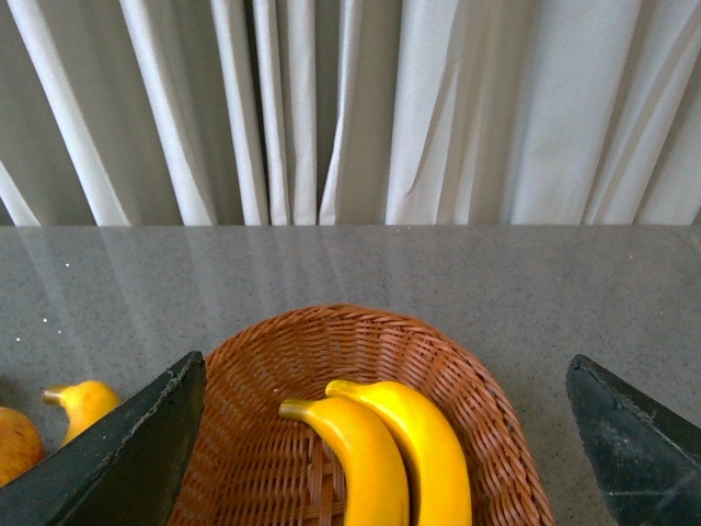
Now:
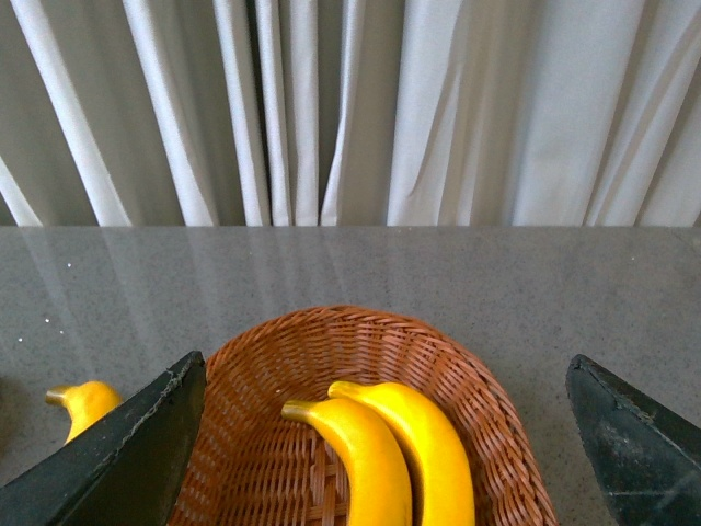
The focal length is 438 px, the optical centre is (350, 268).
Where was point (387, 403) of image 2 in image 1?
[384, 402]
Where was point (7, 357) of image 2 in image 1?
[5, 357]
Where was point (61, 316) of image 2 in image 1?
[59, 315]
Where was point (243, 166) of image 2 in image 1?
[241, 165]
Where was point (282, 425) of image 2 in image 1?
[279, 424]
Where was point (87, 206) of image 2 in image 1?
[85, 206]
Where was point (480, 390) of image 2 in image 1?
[477, 389]
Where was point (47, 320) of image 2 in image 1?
[45, 320]
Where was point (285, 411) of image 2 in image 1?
[282, 410]
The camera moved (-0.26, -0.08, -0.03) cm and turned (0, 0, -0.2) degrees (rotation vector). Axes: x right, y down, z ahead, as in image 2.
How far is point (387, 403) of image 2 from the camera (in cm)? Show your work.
Same point in image 1: (384, 402)
Lens distortion: small
Without the rotation = (384, 402) rotated by (0, 0, 0.2) degrees = (384, 402)
Parallax in x = 384 − 387 = -3 px, too small to triangulate
Depth ≈ 32.4 cm
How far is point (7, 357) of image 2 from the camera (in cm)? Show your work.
Same point in image 1: (5, 357)
Lens distortion: small
Without the rotation = (5, 357) rotated by (0, 0, 0.2) degrees = (5, 356)
Parallax in x = 5 − 7 = -2 px, too small to triangulate
Depth ≈ 43.7 cm
